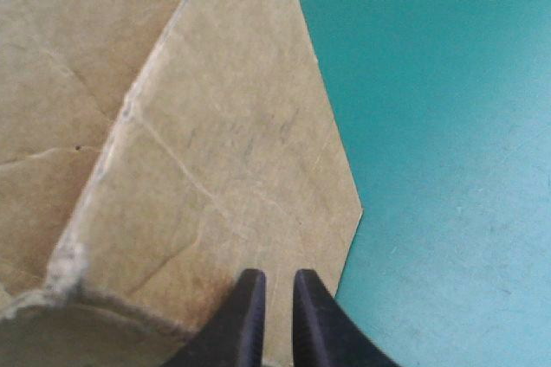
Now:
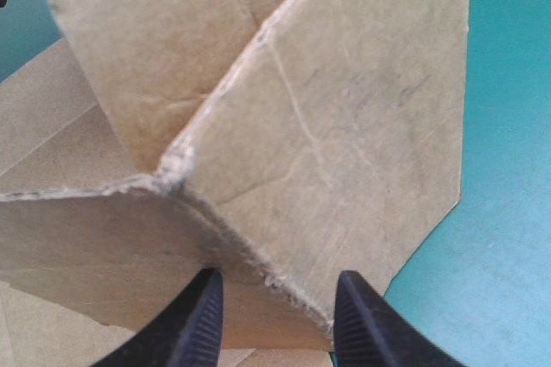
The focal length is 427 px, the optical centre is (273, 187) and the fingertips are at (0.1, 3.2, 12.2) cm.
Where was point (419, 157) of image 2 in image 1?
[316, 183]
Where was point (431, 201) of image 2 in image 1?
[340, 219]
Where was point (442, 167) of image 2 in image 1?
[338, 186]
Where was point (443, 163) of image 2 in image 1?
[337, 182]
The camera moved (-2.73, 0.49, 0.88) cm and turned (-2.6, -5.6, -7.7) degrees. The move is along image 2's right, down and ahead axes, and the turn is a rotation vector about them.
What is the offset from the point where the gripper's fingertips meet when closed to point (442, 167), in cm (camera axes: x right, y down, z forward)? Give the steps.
Match in image 1: (338, 186)
Lens distortion: small
Corrected for the turn = (338, 186) rotated by (2.6, 5.6, 7.7) degrees = (382, 178)
Disparity in x = 382 − 442 = -60 px
Pixels from centre = 382 − 273 = 109 px
Depth = (focal length × move right − pixels from centre × move ahead) ÷ disparity = (427 × (-2.73) − 109 × 0.88) ÷ (-60) = (-1165.71 − 95.92) ÷ (-60) = -1261.63 ÷ (-60) = 21.0 cm
Right of the camera = (x − centre x) × depth ÷ focal length = (442 − 273) × 21.0 ÷ 427 = 8.3 cm
Down from the camera = (y − centre y) × depth ÷ focal length = (167 − 187) × 21.0 ÷ 427 = -1.0 cm
Offset = (right, down, depth) − fingertips = (8.3, -1.0, 21.0) − (0.1, 3.2, 12.2) = (8.2, -4.2, 8.8) cm
Between the fingers? no
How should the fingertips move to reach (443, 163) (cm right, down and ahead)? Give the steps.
Match in image 1: (337, 182)
Lens distortion: small
Corrected for the turn = (337, 182) rotated by (2.6, 5.6, 7.7) degrees = (382, 174)
Disparity in x = 382 − 443 = -61 px
Pixels from centre = 382 − 273 = 109 px
Depth = (focal length × move right − pixels from centre × move ahead) ÷ disparity = (427 × (-2.73) − 109 × 0.88) ÷ (-61) = (-1165.71 − 95.92) ÷ (-61) = -1261.63 ÷ (-61) = 20.7 cm
Right of the camera = (x − centre x) × depth ÷ focal length = (443 − 273) × 20.7 ÷ 427 = 8.2 cm
Down from the camera = (y − centre y) × depth ÷ focal length = (163 − 187) × 20.7 ÷ 427 = -1.2 cm
Offset = (right, down, depth) − fingertips = (8.2, -1.2, 20.7) − (0.1, 3.2, 12.2) = (8.1, -4.4, 8.5) cm
Between the fingers? no
